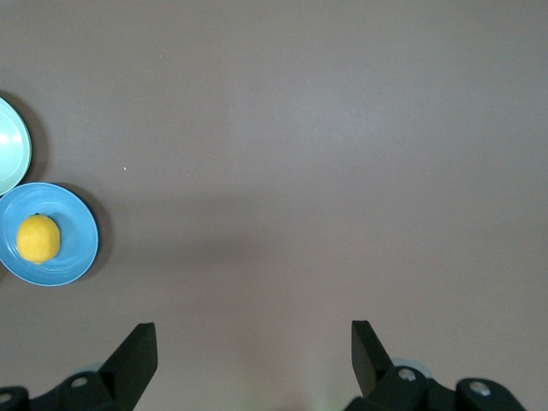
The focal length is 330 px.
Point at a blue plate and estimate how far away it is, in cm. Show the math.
Position in the image: (31, 199)
Endpoints: (49, 183), (49, 285)
Apparent span = 285 − 183 = 102 px
Physical span ≈ 19.6 cm
Distance from the camera = focal length × physical span ÷ apparent span = 330 × 19.6 ÷ 102 = 63.4 cm
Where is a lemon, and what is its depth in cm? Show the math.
Position in the image: (38, 235)
Endpoints: (38, 214), (38, 263)
Apparent span = 263 − 214 = 49 px
Physical span ≈ 8.7 cm
Distance from the camera = focal length × physical span ÷ apparent span = 330 × 8.7 ÷ 49 = 58.6 cm
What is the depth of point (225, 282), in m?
0.649
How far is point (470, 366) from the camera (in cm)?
67.8
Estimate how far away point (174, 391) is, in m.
0.693
